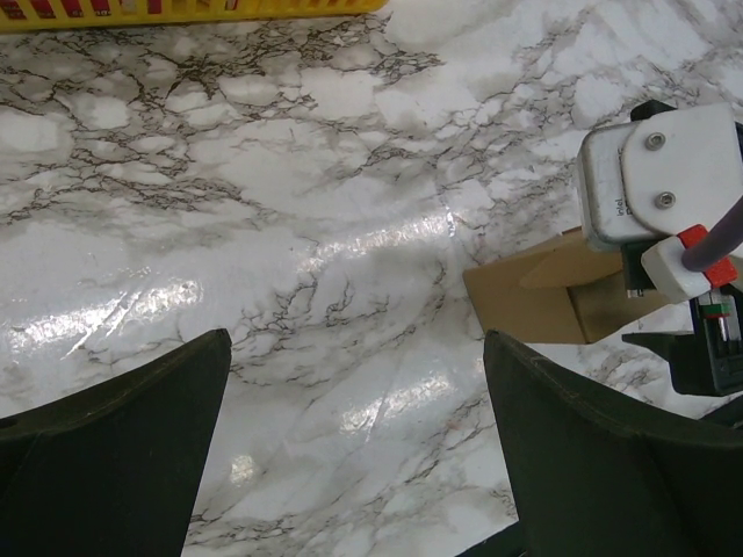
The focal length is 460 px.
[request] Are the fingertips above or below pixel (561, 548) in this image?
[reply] In the image, the fingertips are above pixel (561, 548).
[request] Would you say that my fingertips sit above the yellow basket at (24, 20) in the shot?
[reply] No.
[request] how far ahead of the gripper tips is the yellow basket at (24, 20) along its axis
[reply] 19.9 centimetres ahead.
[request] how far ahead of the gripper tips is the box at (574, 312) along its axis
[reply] 7.9 centimetres ahead.
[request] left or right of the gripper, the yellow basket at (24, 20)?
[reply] That's left.
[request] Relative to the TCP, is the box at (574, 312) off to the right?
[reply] yes
